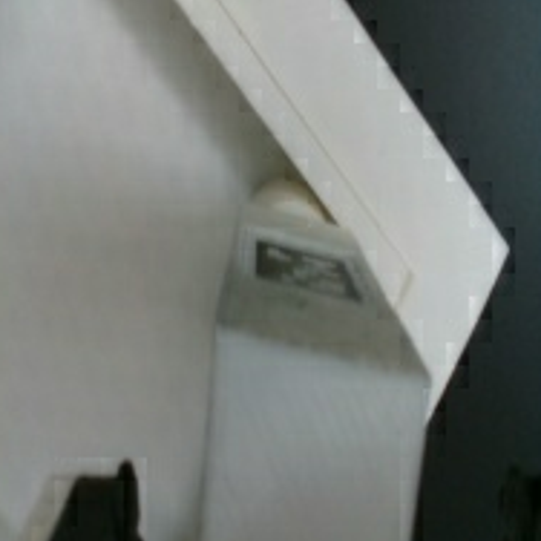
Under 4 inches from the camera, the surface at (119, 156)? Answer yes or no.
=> No.
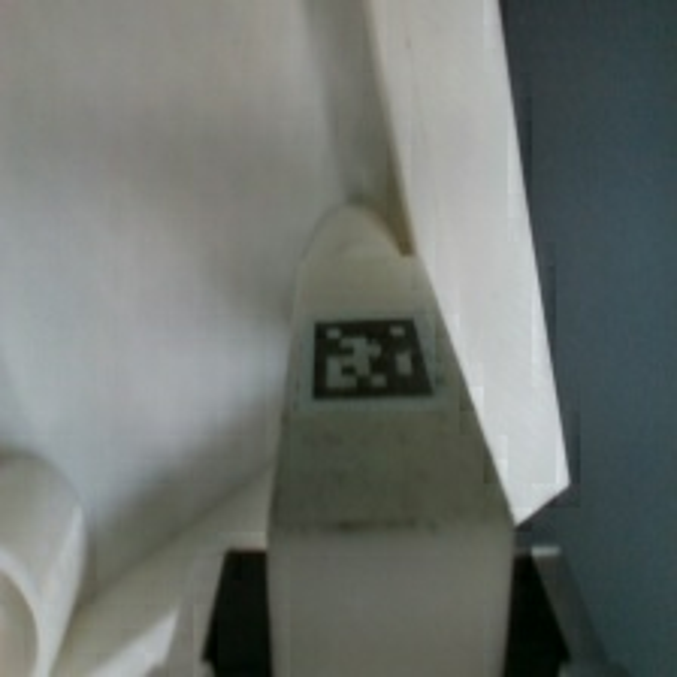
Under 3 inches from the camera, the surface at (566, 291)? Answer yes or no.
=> No.
